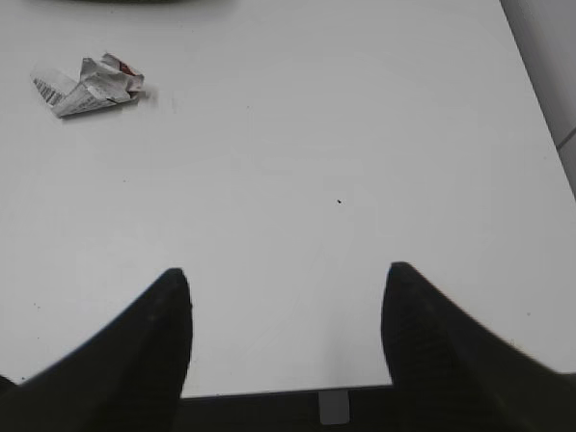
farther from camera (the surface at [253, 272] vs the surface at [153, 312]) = surface at [253, 272]
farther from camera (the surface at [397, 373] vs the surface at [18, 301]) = surface at [18, 301]
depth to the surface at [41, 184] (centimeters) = 35.6
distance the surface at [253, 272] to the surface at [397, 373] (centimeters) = 22.4
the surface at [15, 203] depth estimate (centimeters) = 34.9
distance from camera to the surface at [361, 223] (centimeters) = 34.9
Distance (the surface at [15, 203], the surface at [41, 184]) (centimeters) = 2.1
